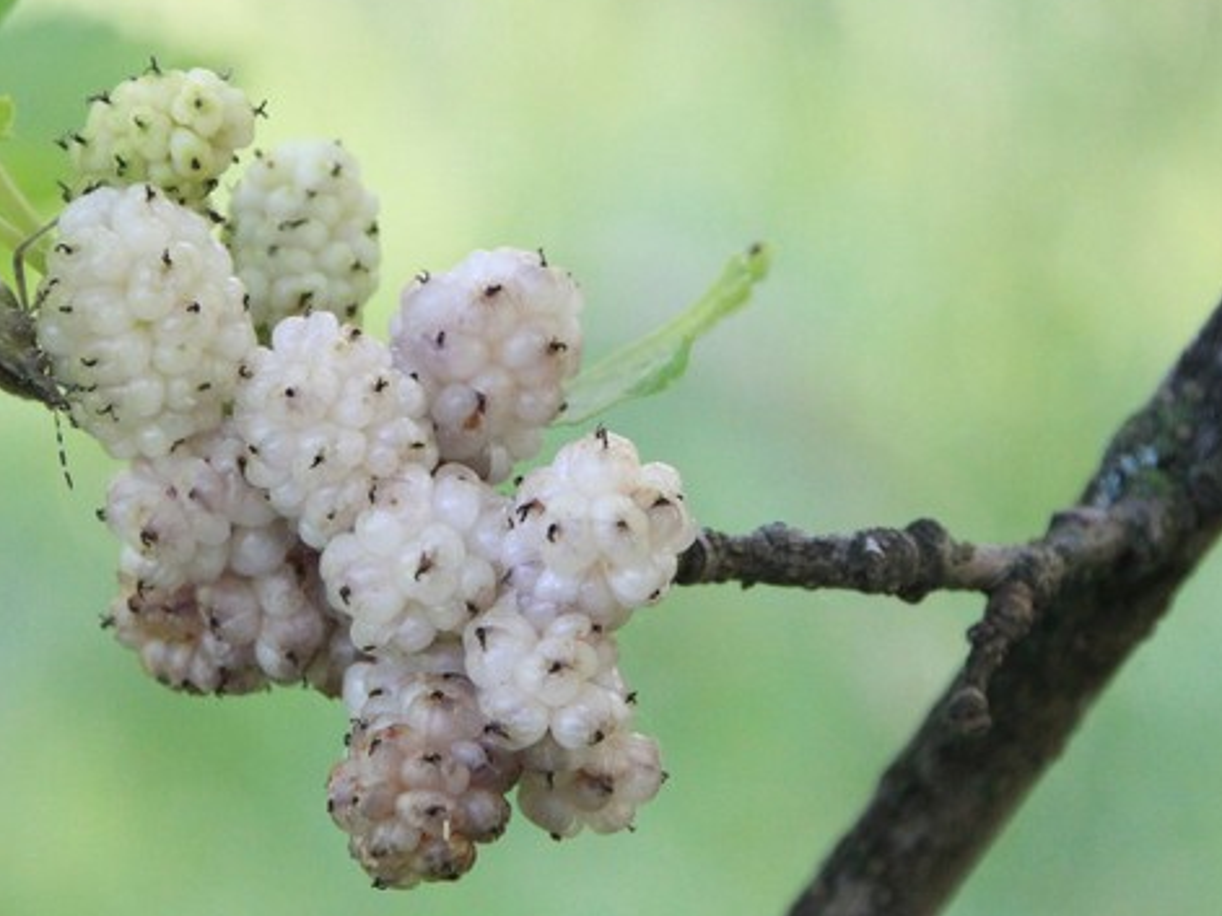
Tell me the distance from the viewpoint to the unripe green mulberry at (304, 232). I need it in mm. -> About 268 mm.
Find the distance between the small green leaflet at (662, 346) and the camera. I need it in mm. -> The depth is 279 mm.
Q: distance between the unripe green mulberry at (304, 232) and the surface at (1150, 445) in mm? -> Estimated: 75 mm.
distance from camera to the white mulberry cluster at (348, 476) in mm? -> Maybe 257 mm.
What's the as-the-crow-flies distance from the white mulberry fruit at (141, 320) to the white mulberry cluster at (348, 476) in mm? -> I get 19 mm.
Range to the white mulberry fruit at (141, 320) in mm? -> Its depth is about 256 mm.
Taking depth into account, what's the distance between the surface at (1080, 605) and the small green leaflet at (662, 346) in mm? -> Around 44 mm, point to point.
